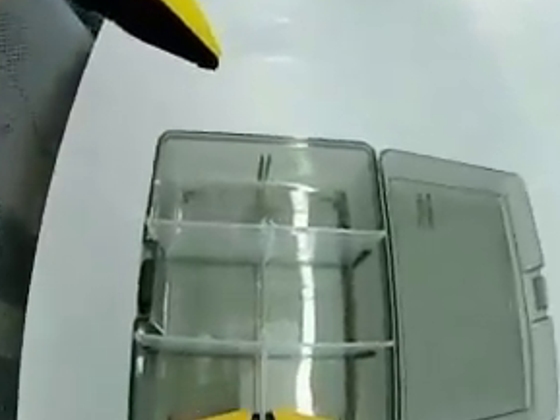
The spot at pixel 471,82 and the spot at pixel 35,173: which is further from the camera? Tell me briefly. The spot at pixel 471,82 sits farther back.
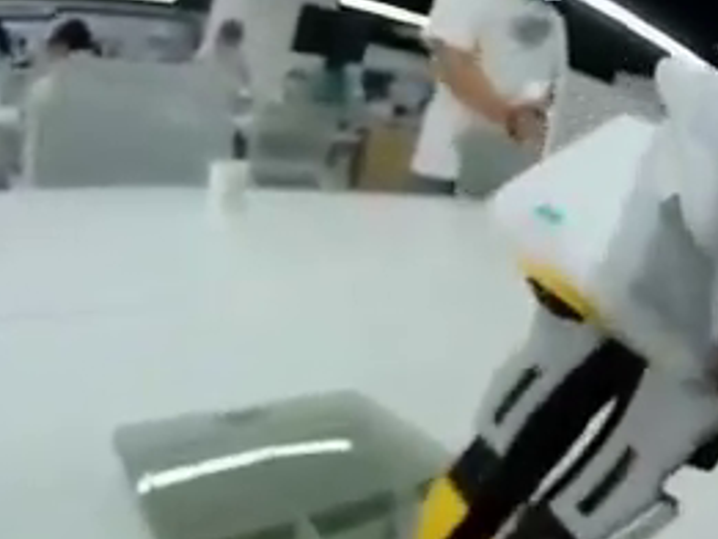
The spot at pixel 491,23 and the spot at pixel 672,4: which is further from the camera? Tell me briefly. The spot at pixel 672,4 sits farther back.
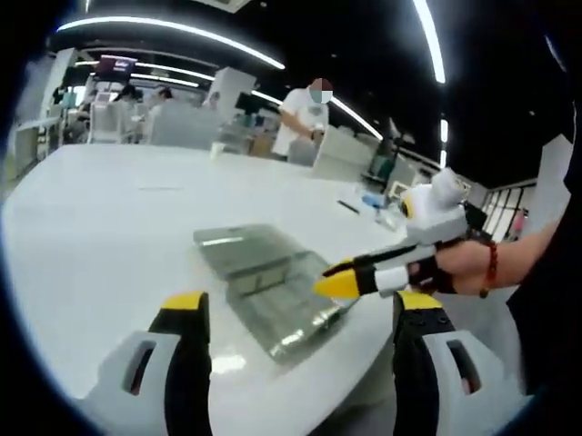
The spot at pixel 358,359 and the spot at pixel 391,168: which is further from the camera? Tell me briefly. The spot at pixel 391,168 sits farther back.
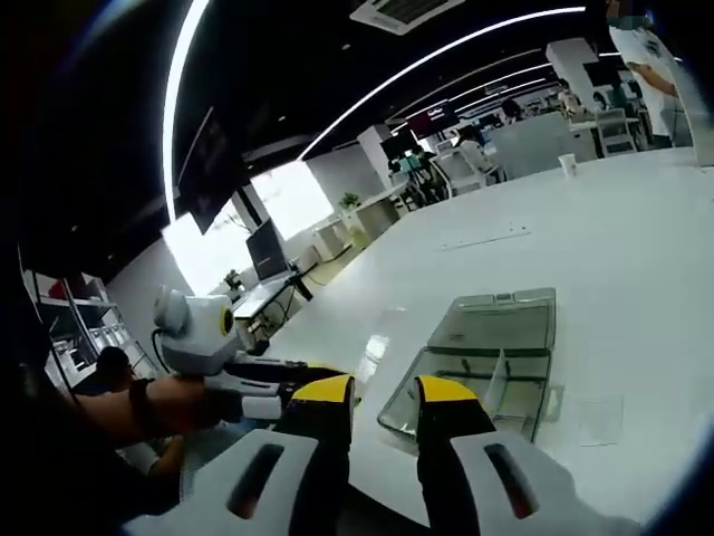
The spot at pixel 389,444 and the spot at pixel 288,279: which is further from the camera? Tell me briefly. The spot at pixel 288,279 sits farther back.
